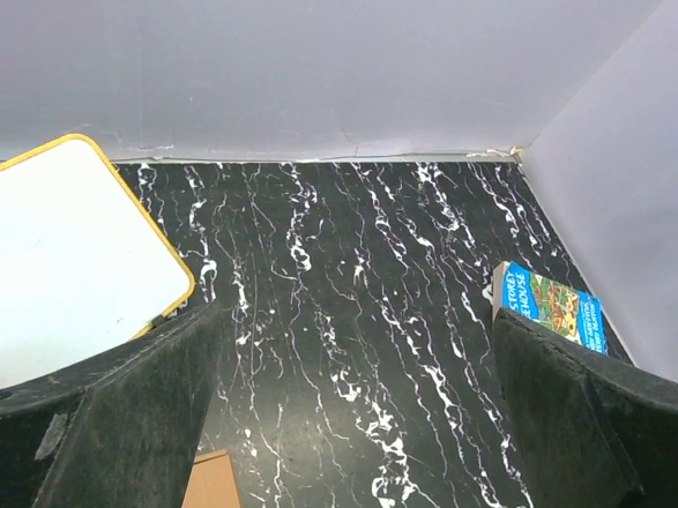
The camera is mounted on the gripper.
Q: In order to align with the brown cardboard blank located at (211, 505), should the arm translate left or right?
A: Left
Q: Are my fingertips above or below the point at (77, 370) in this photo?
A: Above
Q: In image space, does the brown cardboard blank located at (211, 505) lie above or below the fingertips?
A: Below
